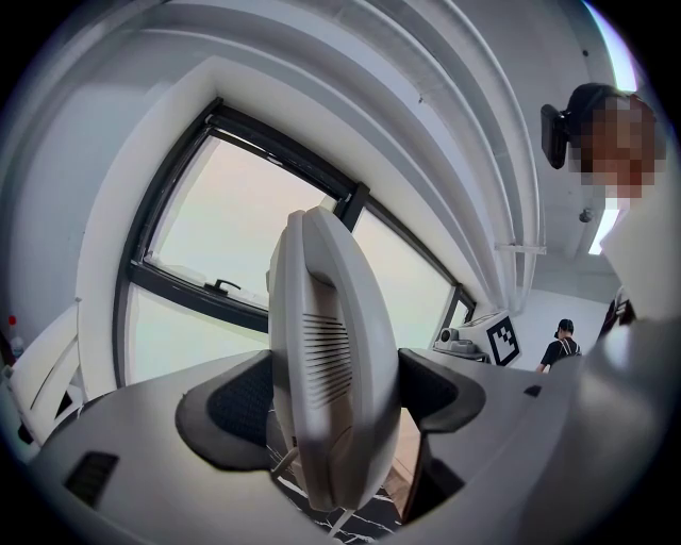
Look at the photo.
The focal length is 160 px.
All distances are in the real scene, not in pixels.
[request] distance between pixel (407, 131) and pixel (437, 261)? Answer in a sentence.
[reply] Pixel (407, 131) and pixel (437, 261) are 1159 mm apart.
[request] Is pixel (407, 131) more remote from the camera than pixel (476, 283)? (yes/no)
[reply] No
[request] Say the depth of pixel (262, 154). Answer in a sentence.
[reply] The camera depth at pixel (262, 154) is 615 mm.
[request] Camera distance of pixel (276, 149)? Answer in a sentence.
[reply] From where the picture was taken, pixel (276, 149) is about 632 mm away.
